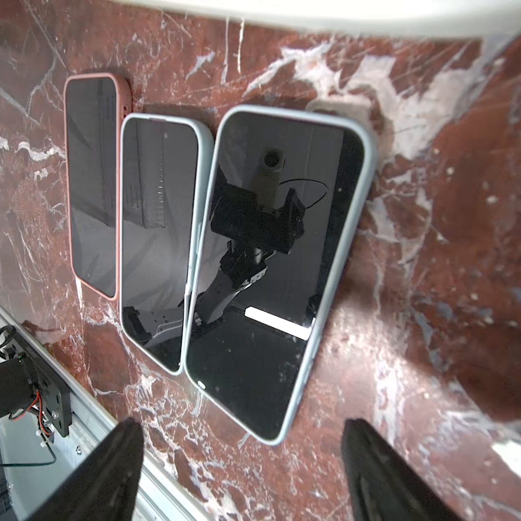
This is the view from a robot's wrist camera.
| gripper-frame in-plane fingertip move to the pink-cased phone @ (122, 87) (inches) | left: 3, then up: 4 |
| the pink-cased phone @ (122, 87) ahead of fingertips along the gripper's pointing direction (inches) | 6 |
